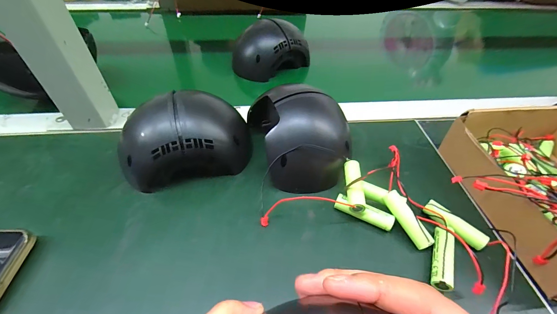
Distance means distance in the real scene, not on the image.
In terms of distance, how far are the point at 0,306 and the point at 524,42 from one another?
1.208 meters

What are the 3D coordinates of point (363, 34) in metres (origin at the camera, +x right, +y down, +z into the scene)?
(0.313, -0.449, 0.964)

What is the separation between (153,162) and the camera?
0.229 m

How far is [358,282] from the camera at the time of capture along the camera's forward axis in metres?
0.111

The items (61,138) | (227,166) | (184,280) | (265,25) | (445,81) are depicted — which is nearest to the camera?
(184,280)

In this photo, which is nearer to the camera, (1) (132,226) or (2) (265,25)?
(1) (132,226)

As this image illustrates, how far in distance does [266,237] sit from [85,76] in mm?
256

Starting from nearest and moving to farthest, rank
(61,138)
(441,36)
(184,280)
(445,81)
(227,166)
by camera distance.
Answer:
(184,280) → (227,166) → (61,138) → (441,36) → (445,81)

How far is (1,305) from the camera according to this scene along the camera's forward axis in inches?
7.14

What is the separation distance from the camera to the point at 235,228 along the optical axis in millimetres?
226

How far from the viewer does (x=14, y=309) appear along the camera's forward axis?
180 millimetres

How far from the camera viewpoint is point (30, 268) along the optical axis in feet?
0.654

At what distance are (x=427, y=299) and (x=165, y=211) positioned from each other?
206 millimetres

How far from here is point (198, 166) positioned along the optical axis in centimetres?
24.6

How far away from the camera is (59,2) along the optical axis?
0.244 metres

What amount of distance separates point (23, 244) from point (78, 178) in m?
0.081

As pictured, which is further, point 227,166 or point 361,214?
point 227,166

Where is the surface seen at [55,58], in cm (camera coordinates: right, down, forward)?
(-21.6, -9.5, 25.4)

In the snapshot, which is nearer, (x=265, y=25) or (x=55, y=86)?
(x=55, y=86)

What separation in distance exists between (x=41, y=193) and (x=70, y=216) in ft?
0.157

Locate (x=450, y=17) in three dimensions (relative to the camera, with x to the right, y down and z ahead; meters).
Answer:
(0.477, -0.387, 0.727)

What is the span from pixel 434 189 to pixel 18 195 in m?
0.401

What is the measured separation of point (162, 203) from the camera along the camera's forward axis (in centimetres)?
24.0
